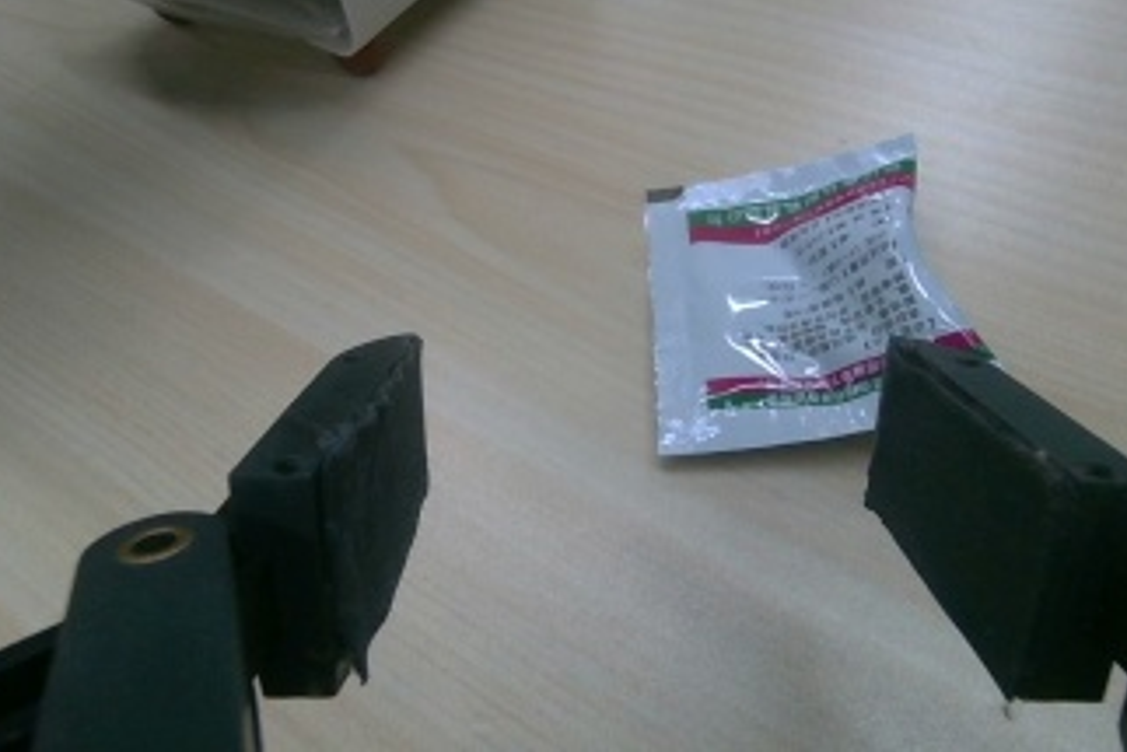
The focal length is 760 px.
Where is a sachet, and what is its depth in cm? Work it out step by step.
Pixel: (792, 306)
Opposite edges: (652, 334), (932, 274)
Apparent size = √((932 − 652)² + (334 − 274)²) = 286 px
Real size ≈ 6.2 cm
Depth = focal length × real size ÷ apparent size = 760 × 6.2 ÷ 286 = 16.5 cm
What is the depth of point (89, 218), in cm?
22.3
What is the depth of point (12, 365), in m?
0.192
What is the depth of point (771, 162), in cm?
21.3
